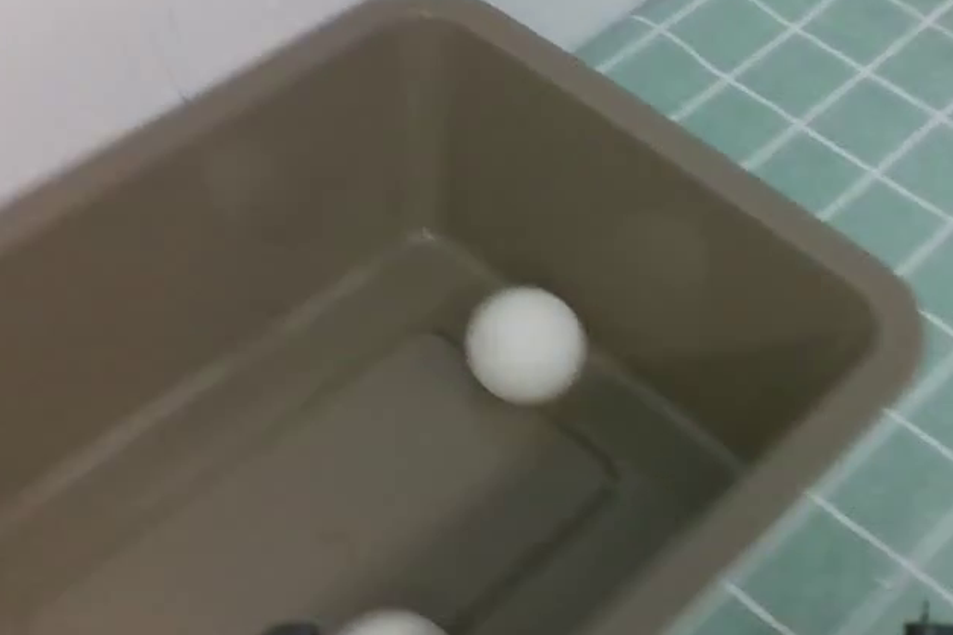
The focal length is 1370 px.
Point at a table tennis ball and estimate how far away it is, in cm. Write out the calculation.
Pixel: (526, 334)
Edges: (465, 345), (585, 345)
Apparent span = 585 − 465 = 120 px
Physical span ≈ 4.0 cm
Depth = focal length × physical span / apparent span = 1370 × 4.0 / 120 = 45.7 cm
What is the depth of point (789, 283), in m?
0.423
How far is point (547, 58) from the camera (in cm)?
45.4
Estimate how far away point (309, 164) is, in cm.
45.9
